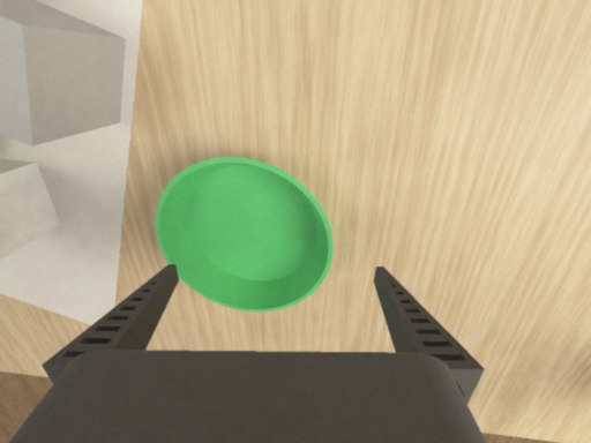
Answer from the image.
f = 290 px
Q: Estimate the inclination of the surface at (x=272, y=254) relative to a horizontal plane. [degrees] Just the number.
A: 0
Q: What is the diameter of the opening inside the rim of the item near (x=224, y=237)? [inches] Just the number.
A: 5.3
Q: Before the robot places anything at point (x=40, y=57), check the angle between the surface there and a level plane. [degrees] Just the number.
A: 90
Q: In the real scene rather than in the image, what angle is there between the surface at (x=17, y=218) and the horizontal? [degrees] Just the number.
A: 90
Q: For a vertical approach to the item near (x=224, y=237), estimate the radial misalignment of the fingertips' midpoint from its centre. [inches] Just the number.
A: 1.8
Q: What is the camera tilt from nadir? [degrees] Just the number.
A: 29
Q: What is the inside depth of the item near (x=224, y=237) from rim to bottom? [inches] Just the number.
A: 1.1
